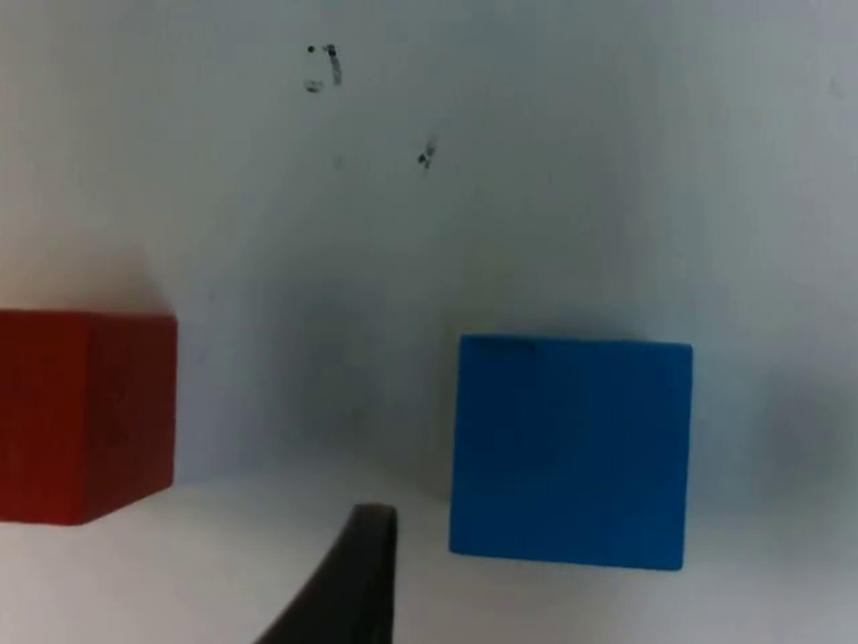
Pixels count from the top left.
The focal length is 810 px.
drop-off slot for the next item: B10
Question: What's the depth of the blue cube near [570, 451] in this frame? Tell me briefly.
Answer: 6.9 in, roughly.

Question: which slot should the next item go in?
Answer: slot B10

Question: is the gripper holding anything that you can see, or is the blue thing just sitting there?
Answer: the blue one is just resting on the surface, not being held.

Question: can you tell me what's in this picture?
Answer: a red block and a blue block sit on a pale, slightly marked surface, with a dark gripper tip poking in at the bottom.

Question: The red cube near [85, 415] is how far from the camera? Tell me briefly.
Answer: I'd say 7.4 in.

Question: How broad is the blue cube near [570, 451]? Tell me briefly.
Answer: Somewhere near 1.9 in.

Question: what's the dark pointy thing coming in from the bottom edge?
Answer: probably a gripper finger

